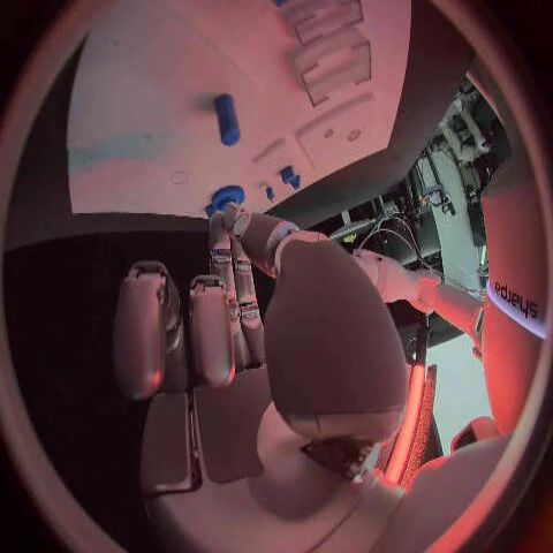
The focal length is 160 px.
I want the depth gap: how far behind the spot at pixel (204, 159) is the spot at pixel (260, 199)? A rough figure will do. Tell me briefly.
16cm.

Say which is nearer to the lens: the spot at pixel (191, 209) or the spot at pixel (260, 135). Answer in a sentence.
That would be the spot at pixel (260, 135).

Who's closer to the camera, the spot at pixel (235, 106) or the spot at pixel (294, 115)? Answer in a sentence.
The spot at pixel (235, 106) is closest.

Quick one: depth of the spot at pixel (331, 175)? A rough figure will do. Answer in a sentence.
The camera is 31cm from the spot at pixel (331, 175).

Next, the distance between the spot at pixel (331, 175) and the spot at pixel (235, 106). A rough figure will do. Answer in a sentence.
It's about 26cm.

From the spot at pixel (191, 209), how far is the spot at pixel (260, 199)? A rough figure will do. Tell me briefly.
About 14cm, straight-line.

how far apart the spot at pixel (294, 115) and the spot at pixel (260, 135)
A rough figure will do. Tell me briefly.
Somewhere around 4cm.

